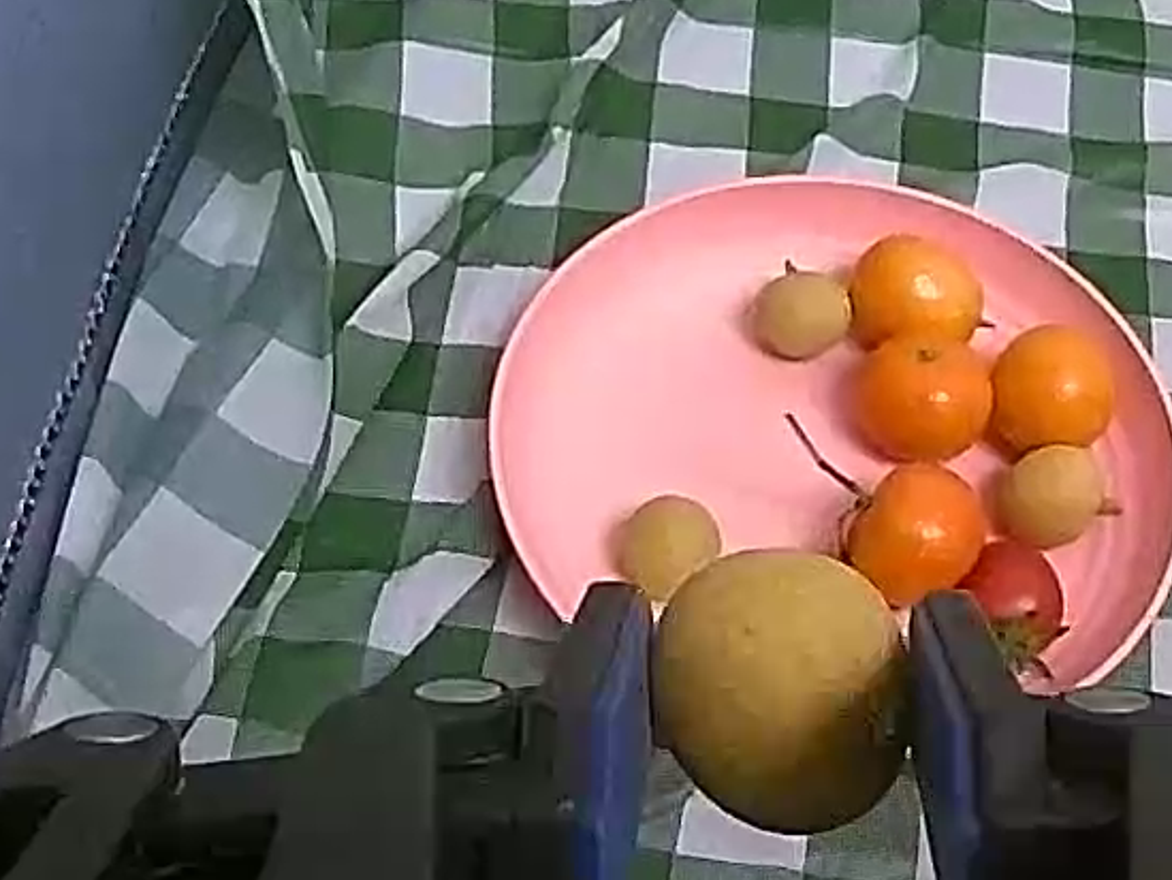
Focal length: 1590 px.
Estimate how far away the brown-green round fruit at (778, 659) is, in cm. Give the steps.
Real size ≈ 2.4 cm
Opposite edges: (778, 550), (778, 831)
Size in the image = 831 − 550 = 281 px
Distance = focal length × real size ÷ size in the image = 1590 × 2.4 ÷ 281 = 13.6 cm
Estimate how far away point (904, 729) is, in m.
0.126
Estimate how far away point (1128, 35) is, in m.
0.604
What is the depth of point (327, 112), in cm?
51.4
